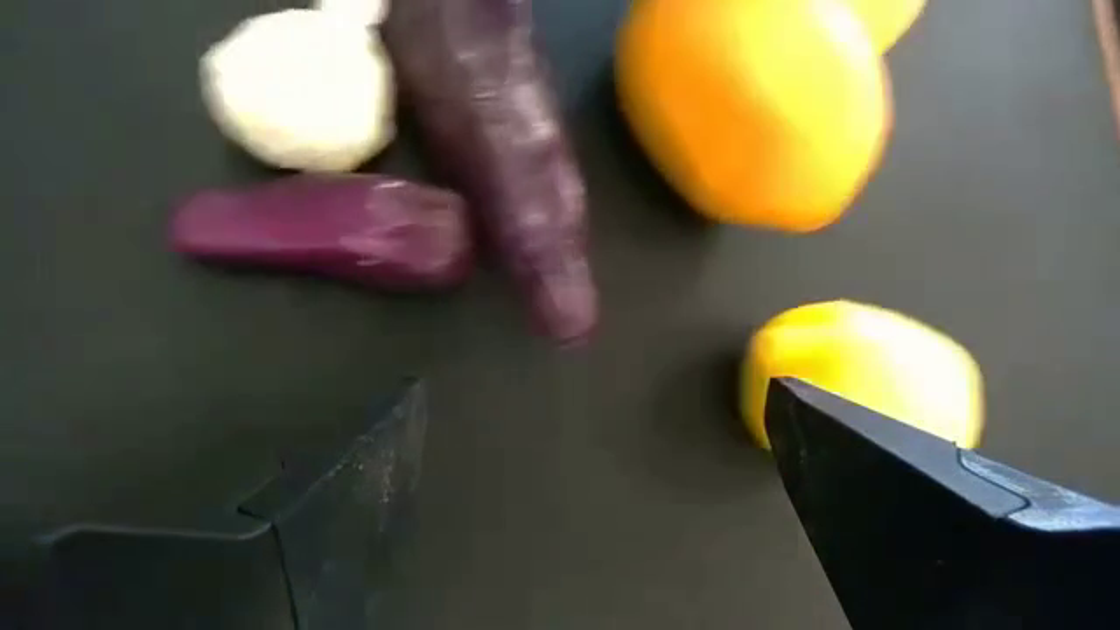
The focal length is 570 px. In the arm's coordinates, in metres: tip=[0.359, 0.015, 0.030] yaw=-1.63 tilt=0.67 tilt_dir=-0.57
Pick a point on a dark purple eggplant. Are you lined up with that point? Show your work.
Dark purple eggplant: at (473, 72)
Where the gripper would land if it went straight down: (544, 419)
Offset right in the picture ≈ -0.028 m
Offset up in the picture ≈ 0.070 m
Picture right, in the arm's axes = (cos(yaw), sin(yaw)) = (cos(-1.63), sin(-1.63)) = (-0.059, -0.998)
Picture up, in the arm's axes = (-sin(yaw), cos(yaw)) = (0.998, -0.059)
Move = offset right · picture right + offset up · picture up = -0.028 · (-0.059, -0.998) + 0.070 · (0.998, -0.059) = (0.072, 0.024) m
Target = tip + move = (0.359, 0.015) + (0.072, 0.024) = (0.431, 0.039) m
Length of the move = √(0.072² + 0.024²) = 0.076 m
Lined up (within 0.02 m)? 0.076 ≥ 0.02, so no
